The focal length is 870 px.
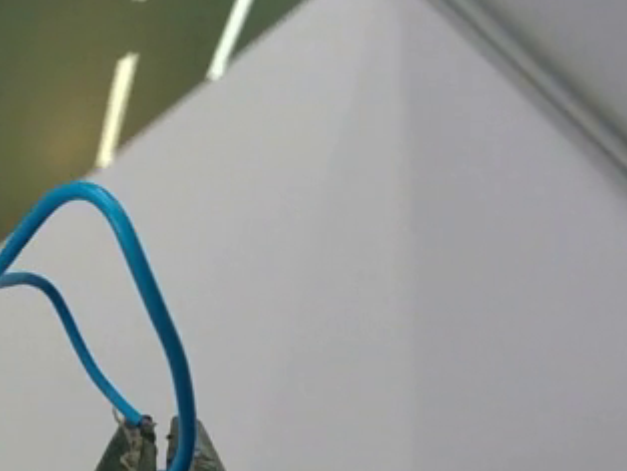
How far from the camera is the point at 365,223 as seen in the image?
2.873ft

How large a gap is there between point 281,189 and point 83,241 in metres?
0.204

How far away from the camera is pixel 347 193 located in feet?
2.892

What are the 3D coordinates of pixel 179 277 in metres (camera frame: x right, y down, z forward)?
(-0.124, 0.039, 0.787)

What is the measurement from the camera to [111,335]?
73.4cm

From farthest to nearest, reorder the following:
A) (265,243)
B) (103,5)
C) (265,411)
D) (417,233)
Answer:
(103,5) → (417,233) → (265,243) → (265,411)

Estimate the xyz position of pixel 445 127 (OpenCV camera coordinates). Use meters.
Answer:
(0.131, -0.109, 0.952)

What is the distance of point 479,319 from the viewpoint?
879mm

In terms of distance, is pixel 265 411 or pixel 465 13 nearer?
pixel 265 411

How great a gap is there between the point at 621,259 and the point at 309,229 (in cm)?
34.0

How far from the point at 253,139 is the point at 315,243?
0.121 meters

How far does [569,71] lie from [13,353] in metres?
0.652

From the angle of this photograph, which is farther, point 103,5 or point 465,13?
point 103,5

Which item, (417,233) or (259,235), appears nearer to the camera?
(259,235)

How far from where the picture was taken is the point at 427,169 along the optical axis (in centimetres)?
92.5

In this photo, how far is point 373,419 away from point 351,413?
0.022 m

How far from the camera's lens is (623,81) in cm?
96.1

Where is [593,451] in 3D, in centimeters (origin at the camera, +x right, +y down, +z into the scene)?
(26.5, 21.0, 86.8)

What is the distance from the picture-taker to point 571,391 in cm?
88.4

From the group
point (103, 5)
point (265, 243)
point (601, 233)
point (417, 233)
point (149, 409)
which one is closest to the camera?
point (149, 409)

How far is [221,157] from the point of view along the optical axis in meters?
0.849

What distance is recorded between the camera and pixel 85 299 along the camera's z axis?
74.0 centimetres

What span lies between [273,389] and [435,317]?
0.601 ft
